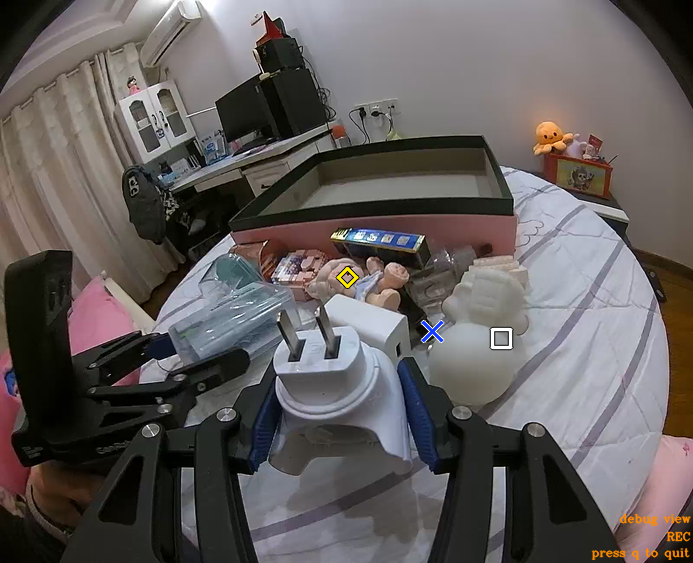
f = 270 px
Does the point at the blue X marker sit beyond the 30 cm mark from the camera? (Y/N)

N

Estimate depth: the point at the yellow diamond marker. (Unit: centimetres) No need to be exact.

roughly 18 cm

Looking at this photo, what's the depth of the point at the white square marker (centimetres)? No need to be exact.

roughly 11 cm

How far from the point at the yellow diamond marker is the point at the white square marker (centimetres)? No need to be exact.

roughly 11 cm

